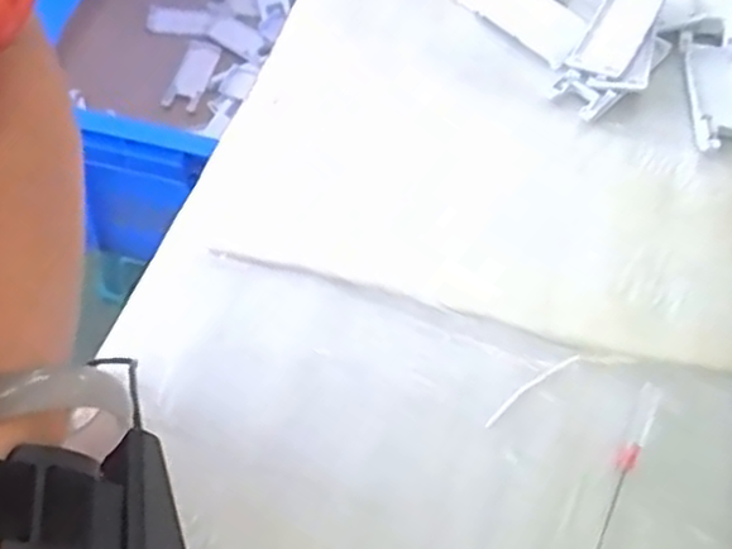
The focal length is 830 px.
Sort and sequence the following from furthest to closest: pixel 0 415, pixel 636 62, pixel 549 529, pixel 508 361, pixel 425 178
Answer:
pixel 636 62 > pixel 425 178 > pixel 508 361 > pixel 549 529 > pixel 0 415

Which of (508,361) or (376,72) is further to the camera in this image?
(376,72)

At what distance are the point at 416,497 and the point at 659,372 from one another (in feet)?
0.524

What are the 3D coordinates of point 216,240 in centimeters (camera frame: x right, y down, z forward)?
(-9.1, -2.0, 50.5)

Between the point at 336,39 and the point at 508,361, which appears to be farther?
the point at 336,39

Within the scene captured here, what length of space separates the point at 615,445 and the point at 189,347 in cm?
24.0

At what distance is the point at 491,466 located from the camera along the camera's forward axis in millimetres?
453

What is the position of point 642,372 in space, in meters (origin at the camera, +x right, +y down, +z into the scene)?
(0.158, 0.056, 0.483)

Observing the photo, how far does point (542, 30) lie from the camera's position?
61.4 centimetres

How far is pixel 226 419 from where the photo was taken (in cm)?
44.6

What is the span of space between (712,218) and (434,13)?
244 mm

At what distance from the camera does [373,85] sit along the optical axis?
0.581 m

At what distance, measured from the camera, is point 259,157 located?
542 millimetres

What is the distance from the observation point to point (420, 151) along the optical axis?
54.8 cm

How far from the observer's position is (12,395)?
244mm

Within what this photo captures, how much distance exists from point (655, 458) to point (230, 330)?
244 millimetres

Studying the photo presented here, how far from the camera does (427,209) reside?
20.56 inches

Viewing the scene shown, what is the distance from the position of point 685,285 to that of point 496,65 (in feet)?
0.673

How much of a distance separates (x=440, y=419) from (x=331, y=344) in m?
0.074

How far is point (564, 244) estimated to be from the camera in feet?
1.687

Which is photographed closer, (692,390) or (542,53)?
(692,390)

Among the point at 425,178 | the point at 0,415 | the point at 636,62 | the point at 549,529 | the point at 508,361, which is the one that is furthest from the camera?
the point at 636,62

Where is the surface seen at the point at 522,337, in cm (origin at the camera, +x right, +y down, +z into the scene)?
(9.1, 3.7, 49.0)
